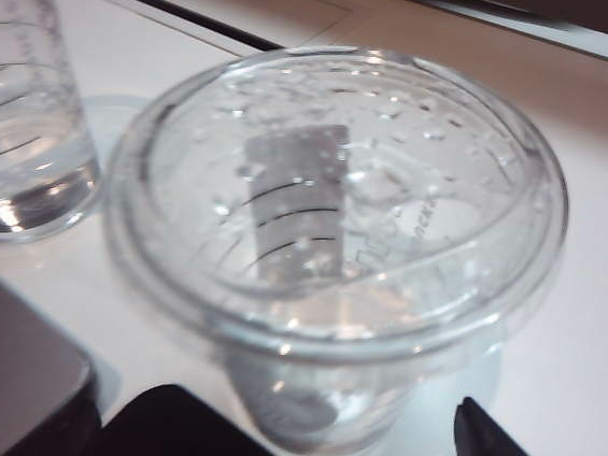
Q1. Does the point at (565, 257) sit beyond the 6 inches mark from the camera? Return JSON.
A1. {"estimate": true}

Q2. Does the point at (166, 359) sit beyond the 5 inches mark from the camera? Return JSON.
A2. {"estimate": true}

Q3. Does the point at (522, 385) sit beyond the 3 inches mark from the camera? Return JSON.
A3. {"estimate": true}

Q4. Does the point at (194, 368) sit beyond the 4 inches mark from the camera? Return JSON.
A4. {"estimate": true}

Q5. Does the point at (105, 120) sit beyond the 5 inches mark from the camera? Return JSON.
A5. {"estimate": true}

